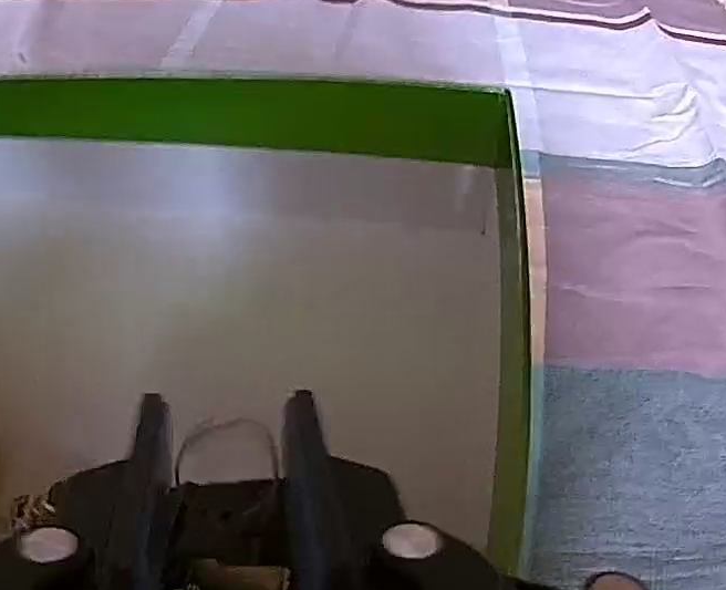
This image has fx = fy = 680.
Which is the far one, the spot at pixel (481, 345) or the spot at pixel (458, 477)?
the spot at pixel (481, 345)

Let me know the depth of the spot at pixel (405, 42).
approx. 0.400 meters

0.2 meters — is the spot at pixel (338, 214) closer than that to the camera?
no

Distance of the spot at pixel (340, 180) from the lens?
approx. 0.273 meters

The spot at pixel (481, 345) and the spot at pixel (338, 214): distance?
approx. 0.082 meters

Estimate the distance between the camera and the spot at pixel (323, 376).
approx. 0.246 meters

